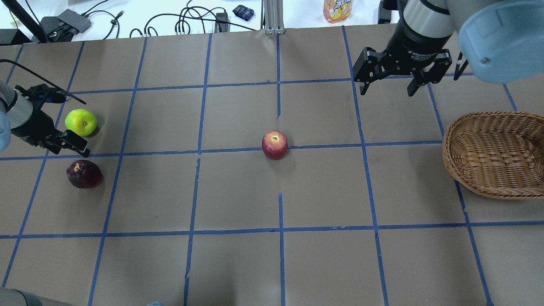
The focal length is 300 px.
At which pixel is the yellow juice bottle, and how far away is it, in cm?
(334, 11), 113.6 cm
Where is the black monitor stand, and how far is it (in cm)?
(7, 37), 117.6 cm
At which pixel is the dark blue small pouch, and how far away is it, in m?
(244, 13), 1.203 m
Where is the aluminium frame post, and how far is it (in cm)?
(272, 20), 100.8 cm
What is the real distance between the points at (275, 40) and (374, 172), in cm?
57.3
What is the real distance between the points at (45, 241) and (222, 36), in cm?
84.1
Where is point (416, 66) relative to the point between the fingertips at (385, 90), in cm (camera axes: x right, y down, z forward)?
0.1, -1.1, -12.4
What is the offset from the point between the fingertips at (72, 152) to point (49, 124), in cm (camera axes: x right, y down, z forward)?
2.3, -6.3, -11.4
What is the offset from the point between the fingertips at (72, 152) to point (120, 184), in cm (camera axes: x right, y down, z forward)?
8.5, 9.4, 8.2
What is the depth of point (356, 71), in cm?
50.5
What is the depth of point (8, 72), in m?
1.074
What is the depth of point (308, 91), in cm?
95.7
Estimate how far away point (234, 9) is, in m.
1.220
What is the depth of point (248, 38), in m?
1.069
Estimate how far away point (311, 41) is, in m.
1.044
